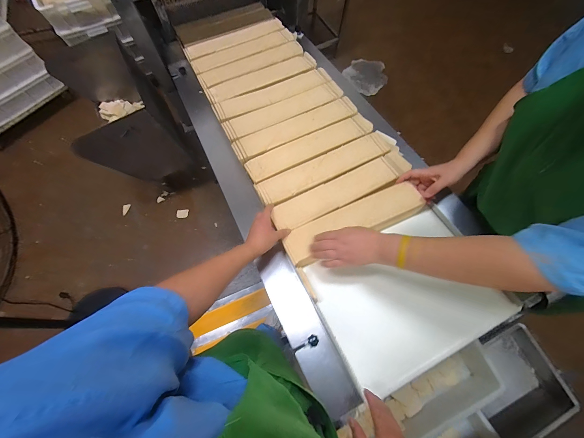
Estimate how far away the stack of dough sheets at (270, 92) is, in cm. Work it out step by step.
Opposite edges: (215, 112), (320, 75)
Actual size ≈ 35.5 cm
Size in the image = √((320 - 215)² + (112 - 75)²) = 111 px
Focal length ≈ 250 px
Distance from the camera = focal length × actual size / size in the image = 250 × 35.5 / 111 = 80.0 cm
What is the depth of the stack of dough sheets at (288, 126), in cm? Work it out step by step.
Opposite edges: (235, 153), (352, 103)
Actual size ≈ 37.4 cm
Size in the image = √((352 - 235)² + (153 - 103)²) = 127 px
Distance from the camera = focal length × actual size / size in the image = 250 × 37.4 / 127 = 73.6 cm
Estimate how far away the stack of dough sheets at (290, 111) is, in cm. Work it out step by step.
Opposite edges: (226, 134), (341, 89)
Actual size ≈ 37.9 cm
Size in the image = √((341 - 226)² + (134 - 89)²) = 123 px
Distance from the camera = focal length × actual size / size in the image = 250 × 37.9 / 123 = 77.0 cm
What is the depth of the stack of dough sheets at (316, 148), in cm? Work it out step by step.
Opposite edges: (248, 174), (368, 120)
Actual size ≈ 36.8 cm
Size in the image = √((368 - 248)² + (174 - 120)²) = 132 px
Distance from the camera = focal length × actual size / size in the image = 250 × 36.8 / 132 = 69.7 cm
